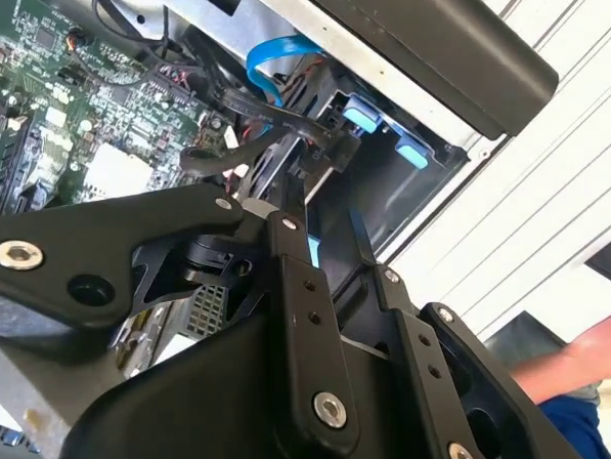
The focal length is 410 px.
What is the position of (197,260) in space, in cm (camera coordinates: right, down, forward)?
(-2.8, 0.8, 10.5)

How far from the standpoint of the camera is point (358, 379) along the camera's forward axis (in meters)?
0.084

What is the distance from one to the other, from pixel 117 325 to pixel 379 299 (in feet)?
0.234

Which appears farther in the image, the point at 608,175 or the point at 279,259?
the point at 608,175

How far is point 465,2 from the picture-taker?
15.4 cm

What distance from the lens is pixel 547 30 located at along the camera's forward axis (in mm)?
303

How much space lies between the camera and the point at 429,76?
0.164 metres

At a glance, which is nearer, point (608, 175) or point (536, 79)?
point (536, 79)

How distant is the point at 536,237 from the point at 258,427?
1.373ft

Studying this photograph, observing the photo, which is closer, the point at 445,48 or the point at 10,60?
the point at 445,48

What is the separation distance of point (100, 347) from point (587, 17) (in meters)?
0.379

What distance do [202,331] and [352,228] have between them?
0.157 metres

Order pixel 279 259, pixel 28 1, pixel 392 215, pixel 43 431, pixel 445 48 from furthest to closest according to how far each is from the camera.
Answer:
pixel 28 1 > pixel 392 215 > pixel 445 48 > pixel 279 259 > pixel 43 431

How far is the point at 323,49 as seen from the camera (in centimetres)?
16.0

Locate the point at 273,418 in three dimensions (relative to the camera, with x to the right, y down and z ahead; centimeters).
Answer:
(-0.5, 3.1, 6.7)

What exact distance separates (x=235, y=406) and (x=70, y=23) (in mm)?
328

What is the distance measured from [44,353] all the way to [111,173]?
0.315 m

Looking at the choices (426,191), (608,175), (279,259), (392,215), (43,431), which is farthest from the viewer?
(608,175)

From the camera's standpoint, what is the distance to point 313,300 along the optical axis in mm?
89

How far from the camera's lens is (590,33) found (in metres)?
0.303

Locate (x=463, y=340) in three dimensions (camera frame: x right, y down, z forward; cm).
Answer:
(4.2, 3.0, 10.8)

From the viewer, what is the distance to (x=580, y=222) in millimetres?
398

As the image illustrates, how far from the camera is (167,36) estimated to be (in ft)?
0.946
